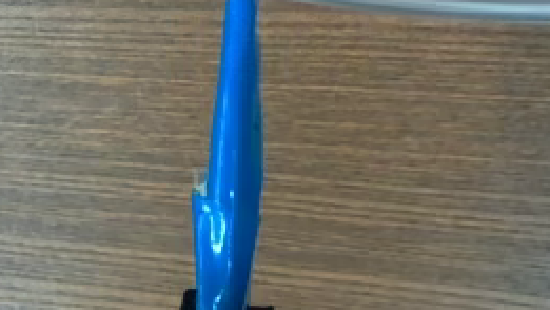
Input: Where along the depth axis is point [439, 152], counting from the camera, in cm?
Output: Approx. 17.8 cm.
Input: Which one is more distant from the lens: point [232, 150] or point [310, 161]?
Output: Point [310, 161].
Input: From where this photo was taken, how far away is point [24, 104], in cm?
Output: Approx. 18.1 cm.
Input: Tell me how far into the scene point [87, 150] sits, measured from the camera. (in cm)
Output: Approx. 18.3 cm.
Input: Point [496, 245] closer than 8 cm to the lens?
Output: Nope.
